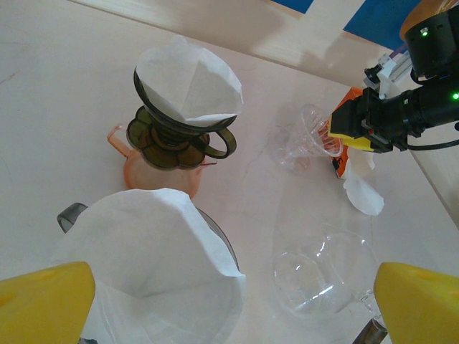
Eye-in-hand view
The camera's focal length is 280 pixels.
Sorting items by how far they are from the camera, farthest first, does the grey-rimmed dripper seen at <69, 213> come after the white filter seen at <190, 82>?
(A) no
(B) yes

(B) yes

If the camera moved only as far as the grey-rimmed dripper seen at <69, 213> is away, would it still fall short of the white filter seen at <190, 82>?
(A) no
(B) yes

(B) yes

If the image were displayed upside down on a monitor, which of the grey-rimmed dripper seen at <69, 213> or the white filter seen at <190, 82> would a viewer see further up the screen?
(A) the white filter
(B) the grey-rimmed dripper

(B) the grey-rimmed dripper

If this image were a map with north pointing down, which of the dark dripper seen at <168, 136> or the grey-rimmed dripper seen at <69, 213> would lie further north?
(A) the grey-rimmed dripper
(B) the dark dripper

(A) the grey-rimmed dripper

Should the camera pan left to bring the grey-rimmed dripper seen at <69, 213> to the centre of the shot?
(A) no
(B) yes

(B) yes

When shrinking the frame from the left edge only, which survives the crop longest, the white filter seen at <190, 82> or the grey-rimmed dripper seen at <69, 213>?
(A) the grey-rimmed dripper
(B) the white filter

(B) the white filter

